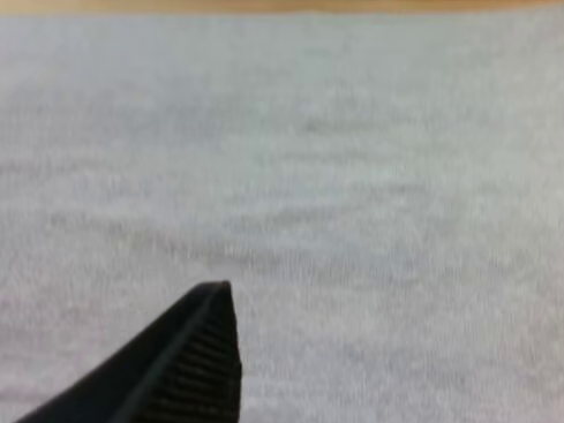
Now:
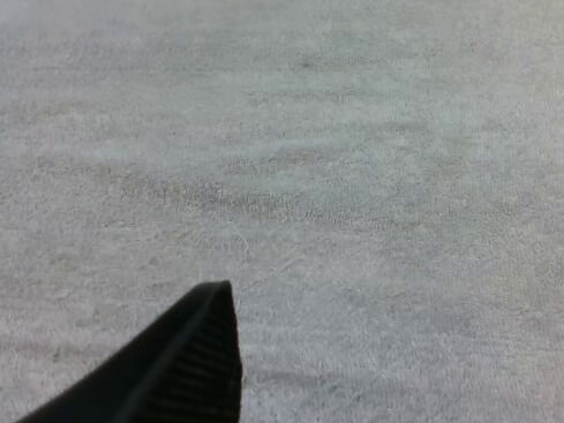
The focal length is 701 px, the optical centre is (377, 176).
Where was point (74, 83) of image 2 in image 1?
[88, 143]
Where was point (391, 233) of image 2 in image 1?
[390, 291]
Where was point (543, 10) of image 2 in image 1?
[536, 80]
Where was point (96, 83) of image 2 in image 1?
[109, 143]
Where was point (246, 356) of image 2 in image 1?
[249, 408]
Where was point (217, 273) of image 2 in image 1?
hidden
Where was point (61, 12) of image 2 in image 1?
[77, 74]
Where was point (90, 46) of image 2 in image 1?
[104, 108]
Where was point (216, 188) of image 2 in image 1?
[222, 245]
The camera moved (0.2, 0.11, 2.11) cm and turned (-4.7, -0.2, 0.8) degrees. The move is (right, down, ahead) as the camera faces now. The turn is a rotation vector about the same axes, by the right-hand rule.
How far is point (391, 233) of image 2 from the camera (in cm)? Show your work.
In image 1: (390, 291)
Lens distortion: small
Corrected for the turn = (390, 291) rotated by (4.7, 0.2, -0.8) degrees = (393, 232)
Disparity in x = 393 − 391 = 2 px, too small to triangulate
Estimated depth ≈ 42.1 cm
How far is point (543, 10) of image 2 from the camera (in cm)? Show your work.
In image 1: (536, 80)
Lens distortion: small
Corrected for the turn = (536, 80) rotated by (4.7, 0.2, -0.8) degrees = (539, 18)
Disparity in y = 18 − 10 = 8 px, too small to triangulate
Estimated depth ≈ 57.3 cm
